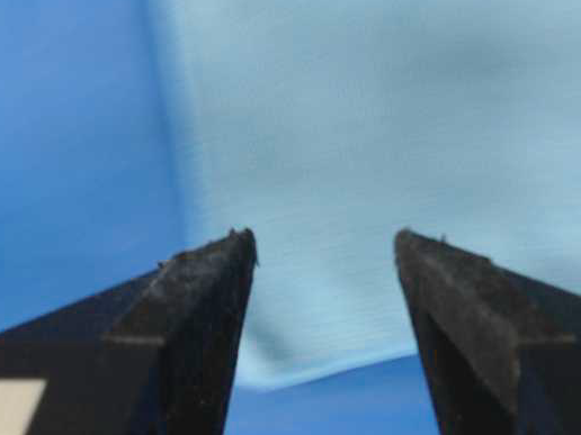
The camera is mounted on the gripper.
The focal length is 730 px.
[request] How much distance separates the camera from pixel <416, 213>?
[reply] 236 mm
[request] How much distance separates the camera from pixel <205, 180>?
[reply] 254 mm
[request] How much distance separates the camera from pixel <463, 43>?
[reply] 228 mm
